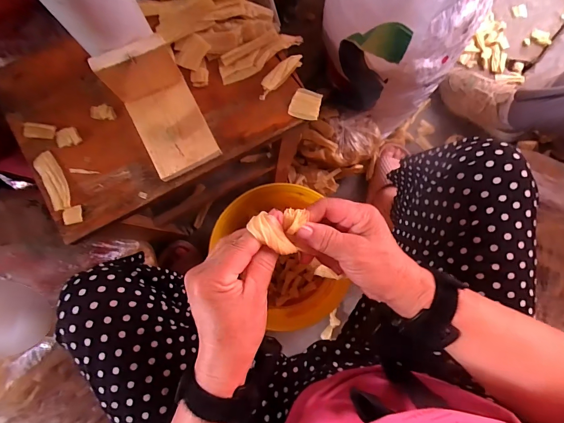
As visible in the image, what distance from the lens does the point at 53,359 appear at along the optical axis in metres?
0.48

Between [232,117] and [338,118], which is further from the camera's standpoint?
[338,118]

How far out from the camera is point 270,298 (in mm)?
751

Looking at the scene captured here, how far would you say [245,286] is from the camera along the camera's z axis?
266 mm

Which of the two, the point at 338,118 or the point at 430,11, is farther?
the point at 338,118

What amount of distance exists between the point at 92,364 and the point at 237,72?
1.211 ft

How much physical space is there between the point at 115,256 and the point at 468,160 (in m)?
0.52

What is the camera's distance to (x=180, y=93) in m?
0.41

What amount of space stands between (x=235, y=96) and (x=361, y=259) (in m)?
0.27

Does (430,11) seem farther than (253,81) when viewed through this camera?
Yes

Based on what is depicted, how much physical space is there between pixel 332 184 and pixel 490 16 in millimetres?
670

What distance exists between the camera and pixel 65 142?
410mm

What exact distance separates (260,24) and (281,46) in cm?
3.8

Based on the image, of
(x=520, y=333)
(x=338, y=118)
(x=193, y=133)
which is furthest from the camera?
(x=338, y=118)

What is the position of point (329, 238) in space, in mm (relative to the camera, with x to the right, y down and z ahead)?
(41, 23, 286)

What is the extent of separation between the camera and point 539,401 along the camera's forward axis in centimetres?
26.8

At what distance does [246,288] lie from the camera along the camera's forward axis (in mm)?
264

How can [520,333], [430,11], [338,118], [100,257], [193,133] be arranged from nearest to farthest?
1. [520,333]
2. [193,133]
3. [430,11]
4. [100,257]
5. [338,118]

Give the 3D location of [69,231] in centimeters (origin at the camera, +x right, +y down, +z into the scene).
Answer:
(-25.0, 2.4, 39.3)

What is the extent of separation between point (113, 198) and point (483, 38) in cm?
101.7

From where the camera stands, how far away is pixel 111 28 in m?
0.32

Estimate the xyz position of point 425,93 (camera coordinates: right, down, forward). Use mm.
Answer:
(333, -275, 778)

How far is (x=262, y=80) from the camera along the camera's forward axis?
1.363ft
